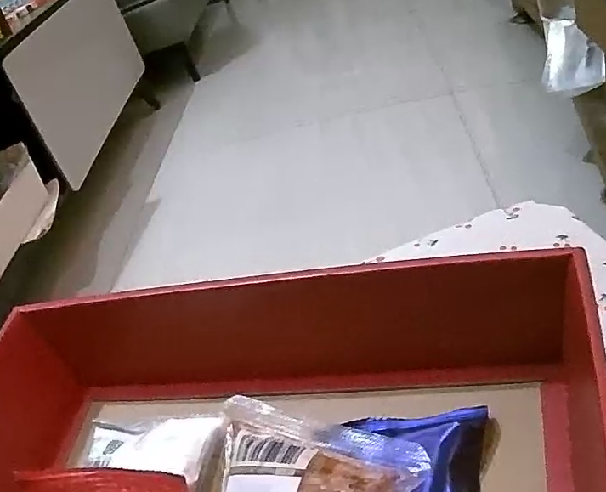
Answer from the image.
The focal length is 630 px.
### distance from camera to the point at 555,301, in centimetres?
About 25.1cm from the camera.

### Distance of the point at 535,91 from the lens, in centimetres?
The camera is 110.2cm from the point at 535,91.

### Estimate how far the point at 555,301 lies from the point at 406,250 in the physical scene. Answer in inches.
About 5.3in, straight-line.

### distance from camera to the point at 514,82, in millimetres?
Maybe 1148mm.

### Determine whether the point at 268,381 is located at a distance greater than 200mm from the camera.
Yes.

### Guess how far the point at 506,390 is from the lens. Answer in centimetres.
27.2cm or so.

